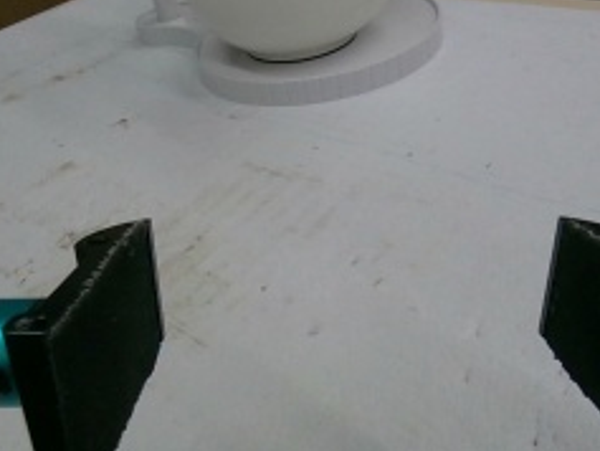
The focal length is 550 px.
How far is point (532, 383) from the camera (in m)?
0.167
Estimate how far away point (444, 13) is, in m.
0.388
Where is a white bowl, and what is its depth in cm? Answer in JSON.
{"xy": [284, 19], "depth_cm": 29.5}
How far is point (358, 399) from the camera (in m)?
0.172
